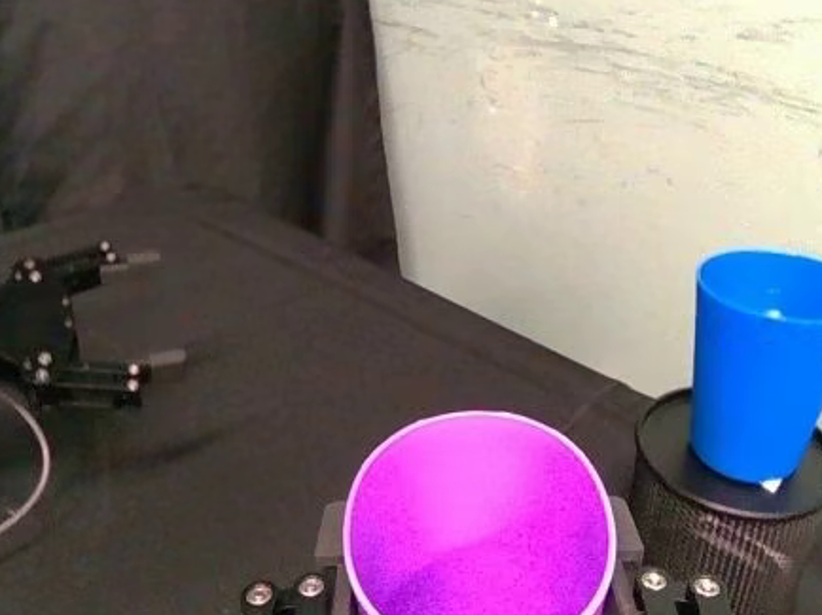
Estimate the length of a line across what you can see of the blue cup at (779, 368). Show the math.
Actual size ≈ 9.4 cm
Opposite edges: (775, 479), (785, 254)
Size in pixels = √((785 - 775)² + (479 - 254)²) = 225 px
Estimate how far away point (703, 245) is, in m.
0.749
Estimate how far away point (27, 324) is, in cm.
38.5
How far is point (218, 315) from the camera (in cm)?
62.2
